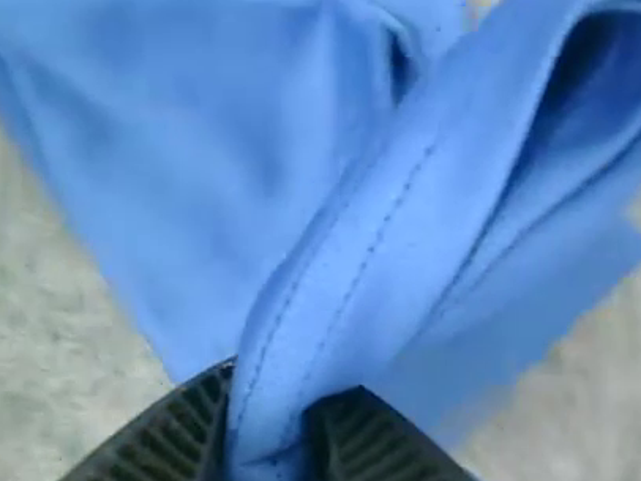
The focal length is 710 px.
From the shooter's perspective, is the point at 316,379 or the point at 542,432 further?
the point at 542,432

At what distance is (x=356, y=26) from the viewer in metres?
0.179

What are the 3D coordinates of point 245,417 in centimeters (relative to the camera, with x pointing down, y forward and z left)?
(2.9, 11.5, 1.2)

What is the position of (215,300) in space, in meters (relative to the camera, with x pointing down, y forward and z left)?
(0.017, 0.195, 0.029)

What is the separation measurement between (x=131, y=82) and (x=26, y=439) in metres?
0.111

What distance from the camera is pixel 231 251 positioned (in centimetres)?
19.3

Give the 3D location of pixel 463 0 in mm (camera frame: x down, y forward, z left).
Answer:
(-64, 191, -38)

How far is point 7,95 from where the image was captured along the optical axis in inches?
7.27

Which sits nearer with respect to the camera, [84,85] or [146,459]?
[146,459]

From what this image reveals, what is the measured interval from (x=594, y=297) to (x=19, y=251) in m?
0.168

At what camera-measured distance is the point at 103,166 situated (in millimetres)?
186

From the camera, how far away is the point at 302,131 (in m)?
0.186

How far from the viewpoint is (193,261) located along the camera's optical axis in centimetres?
19.3

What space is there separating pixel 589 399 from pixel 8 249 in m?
0.180

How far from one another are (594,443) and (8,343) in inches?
7.20

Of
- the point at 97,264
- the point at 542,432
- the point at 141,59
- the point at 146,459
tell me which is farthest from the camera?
the point at 542,432

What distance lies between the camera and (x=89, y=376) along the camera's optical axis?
210 millimetres

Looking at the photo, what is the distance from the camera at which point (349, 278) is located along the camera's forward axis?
112 millimetres

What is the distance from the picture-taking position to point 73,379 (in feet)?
0.687

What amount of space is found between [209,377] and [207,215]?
0.254ft

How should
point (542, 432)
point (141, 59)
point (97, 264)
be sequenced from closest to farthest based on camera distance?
point (141, 59), point (97, 264), point (542, 432)

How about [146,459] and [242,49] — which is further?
[242,49]

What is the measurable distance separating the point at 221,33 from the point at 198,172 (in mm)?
36
